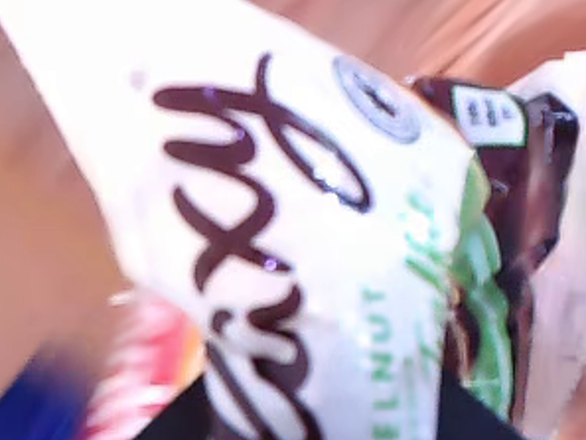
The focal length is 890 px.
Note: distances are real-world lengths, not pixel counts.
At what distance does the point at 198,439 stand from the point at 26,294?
29.2 centimetres

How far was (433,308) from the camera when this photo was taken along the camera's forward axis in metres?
0.085

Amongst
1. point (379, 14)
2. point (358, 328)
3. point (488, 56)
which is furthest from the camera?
point (379, 14)

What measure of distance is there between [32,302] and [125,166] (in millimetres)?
303

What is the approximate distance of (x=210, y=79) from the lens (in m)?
0.083

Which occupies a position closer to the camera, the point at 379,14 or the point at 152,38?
the point at 152,38

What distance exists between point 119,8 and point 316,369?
0.135ft

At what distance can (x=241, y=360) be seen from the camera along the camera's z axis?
3.22 inches

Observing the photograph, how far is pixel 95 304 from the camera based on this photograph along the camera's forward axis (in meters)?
0.367

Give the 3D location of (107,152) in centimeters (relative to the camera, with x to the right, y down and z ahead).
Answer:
(-1.8, -0.7, 8.6)

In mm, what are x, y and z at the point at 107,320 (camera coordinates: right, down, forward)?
(-75, 40, 364)

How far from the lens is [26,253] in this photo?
1.242 feet

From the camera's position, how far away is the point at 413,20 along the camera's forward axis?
502 mm

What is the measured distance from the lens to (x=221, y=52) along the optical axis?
0.085m

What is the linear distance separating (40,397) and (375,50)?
26.5cm

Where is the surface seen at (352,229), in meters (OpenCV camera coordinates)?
(0.005, 0.001, 0.081)

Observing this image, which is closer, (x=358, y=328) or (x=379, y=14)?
(x=358, y=328)

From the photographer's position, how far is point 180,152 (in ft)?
0.269

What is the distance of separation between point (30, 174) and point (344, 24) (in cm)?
20.9

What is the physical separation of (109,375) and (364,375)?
0.926 ft

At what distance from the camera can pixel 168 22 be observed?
0.088 meters

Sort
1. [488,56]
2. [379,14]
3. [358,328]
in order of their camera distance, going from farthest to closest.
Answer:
[379,14] > [488,56] > [358,328]
